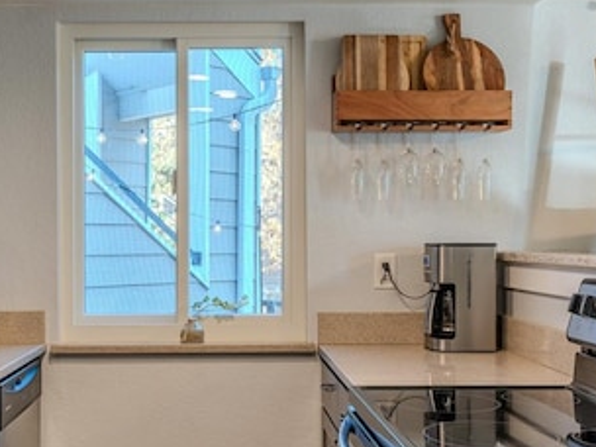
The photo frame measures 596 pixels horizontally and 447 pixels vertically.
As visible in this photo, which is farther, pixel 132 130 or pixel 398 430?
pixel 132 130

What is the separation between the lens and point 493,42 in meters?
2.81

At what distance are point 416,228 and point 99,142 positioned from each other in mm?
1213

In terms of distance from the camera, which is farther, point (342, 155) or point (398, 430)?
point (342, 155)

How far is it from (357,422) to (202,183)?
50.5 inches

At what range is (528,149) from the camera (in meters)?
2.88

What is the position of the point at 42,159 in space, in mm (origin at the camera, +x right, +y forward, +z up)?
(-924, 2642, 230)

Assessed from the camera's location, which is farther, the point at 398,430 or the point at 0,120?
the point at 0,120

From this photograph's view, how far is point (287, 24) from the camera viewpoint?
280 cm

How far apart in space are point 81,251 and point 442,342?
133cm

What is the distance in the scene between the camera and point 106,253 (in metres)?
2.75

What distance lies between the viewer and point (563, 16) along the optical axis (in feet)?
9.59

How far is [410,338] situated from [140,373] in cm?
98

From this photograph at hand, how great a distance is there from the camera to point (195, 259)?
277 cm

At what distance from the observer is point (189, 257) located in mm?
2765

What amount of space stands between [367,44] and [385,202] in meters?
0.56

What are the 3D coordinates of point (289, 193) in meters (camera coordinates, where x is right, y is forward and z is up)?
(-0.04, 2.81, 0.11)

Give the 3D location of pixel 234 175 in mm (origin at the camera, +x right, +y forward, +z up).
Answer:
(-242, 2803, 178)

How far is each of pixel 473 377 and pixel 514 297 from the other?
57 centimetres

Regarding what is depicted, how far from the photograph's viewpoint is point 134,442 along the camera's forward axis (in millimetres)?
2610

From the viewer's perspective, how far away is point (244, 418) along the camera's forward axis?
2660 mm
